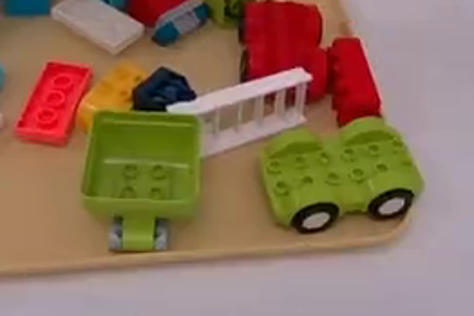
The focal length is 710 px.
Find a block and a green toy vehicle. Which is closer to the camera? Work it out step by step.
Block: pixel (84, 13), depth ~ 53.0 cm
Green toy vehicle: pixel (360, 168), depth ~ 43.3 cm
Depths: 43.3 < 53.0
Closer to the camera: green toy vehicle
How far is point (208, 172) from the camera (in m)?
0.452
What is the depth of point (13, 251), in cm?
39.9
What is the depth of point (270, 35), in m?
0.508
